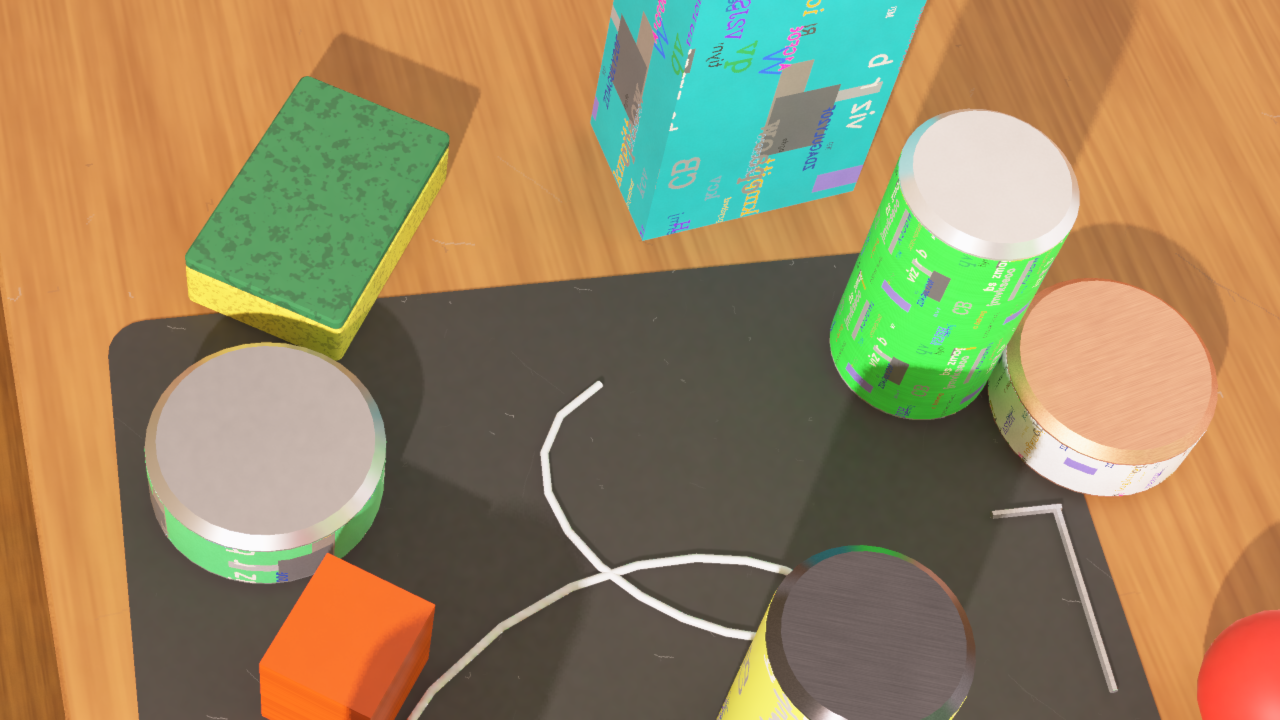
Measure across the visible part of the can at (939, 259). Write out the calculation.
Actual size ≈ 6.4 cm
Edge pixels: (871, 225), (1029, 304)
Apparent size = √((1029 − 871)² + (304 − 225)²) = 177 px
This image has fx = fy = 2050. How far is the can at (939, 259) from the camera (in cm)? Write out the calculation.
Distance from the camera = focal length × actual size ÷ apparent size = 2050 × 6.4 ÷ 177 = 74.1 cm
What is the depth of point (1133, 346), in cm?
80.3
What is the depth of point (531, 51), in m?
0.884
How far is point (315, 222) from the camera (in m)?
0.786
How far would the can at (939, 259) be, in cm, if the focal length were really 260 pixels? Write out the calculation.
Distance from the camera = focal length × actual size ÷ apparent size = 260 × 6.4 ÷ 177 = 9.4 cm
